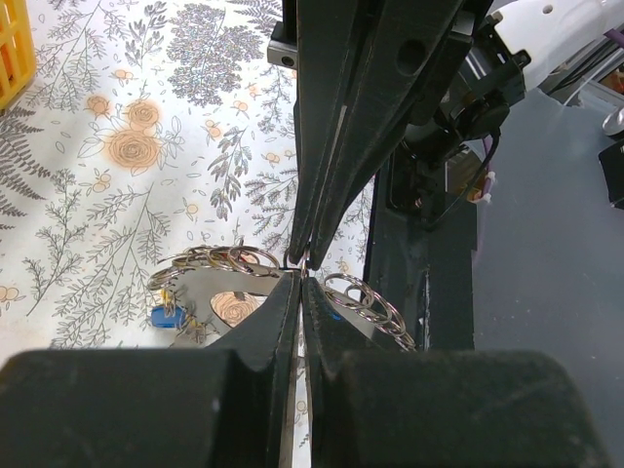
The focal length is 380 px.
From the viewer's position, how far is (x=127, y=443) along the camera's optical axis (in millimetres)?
29

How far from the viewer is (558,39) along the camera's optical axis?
12.07 inches

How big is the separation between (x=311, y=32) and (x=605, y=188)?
626 millimetres

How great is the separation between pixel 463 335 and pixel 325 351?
1.117ft

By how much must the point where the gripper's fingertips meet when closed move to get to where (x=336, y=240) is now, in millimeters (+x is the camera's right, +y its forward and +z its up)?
(33, 220, 15)

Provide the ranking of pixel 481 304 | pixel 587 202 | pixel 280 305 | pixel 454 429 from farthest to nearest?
pixel 587 202, pixel 481 304, pixel 280 305, pixel 454 429

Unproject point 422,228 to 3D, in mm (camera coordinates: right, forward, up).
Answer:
(127, 410, 10)

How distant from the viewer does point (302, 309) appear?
10.9 centimetres

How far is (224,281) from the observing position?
0.535ft

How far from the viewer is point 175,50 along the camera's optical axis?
40.3cm

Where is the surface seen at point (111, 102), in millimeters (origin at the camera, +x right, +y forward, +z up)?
(-179, 353, 125)

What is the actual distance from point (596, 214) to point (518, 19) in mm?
340

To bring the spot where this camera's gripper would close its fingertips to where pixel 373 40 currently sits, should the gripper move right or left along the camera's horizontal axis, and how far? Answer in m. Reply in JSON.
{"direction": "right", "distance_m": 0.021}

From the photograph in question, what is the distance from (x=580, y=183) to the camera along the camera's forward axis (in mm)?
541

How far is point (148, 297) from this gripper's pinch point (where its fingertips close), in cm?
18.9

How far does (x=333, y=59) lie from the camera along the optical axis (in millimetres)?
113

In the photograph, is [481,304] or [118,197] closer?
[118,197]

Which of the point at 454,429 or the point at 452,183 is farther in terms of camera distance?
the point at 452,183

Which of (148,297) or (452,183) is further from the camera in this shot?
(452,183)

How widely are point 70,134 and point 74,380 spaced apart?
36.3 centimetres

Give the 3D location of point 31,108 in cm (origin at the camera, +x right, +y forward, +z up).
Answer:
(-23.5, 32.5, 11.1)

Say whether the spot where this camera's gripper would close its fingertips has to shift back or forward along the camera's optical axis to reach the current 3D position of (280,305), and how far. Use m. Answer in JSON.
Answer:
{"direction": "back", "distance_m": 0.042}

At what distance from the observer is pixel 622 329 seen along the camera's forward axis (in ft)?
1.47

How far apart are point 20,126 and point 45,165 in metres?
0.04

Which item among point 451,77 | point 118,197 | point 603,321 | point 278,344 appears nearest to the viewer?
point 278,344

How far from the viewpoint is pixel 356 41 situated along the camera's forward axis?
11.1 cm

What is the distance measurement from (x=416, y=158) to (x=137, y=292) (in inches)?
12.74
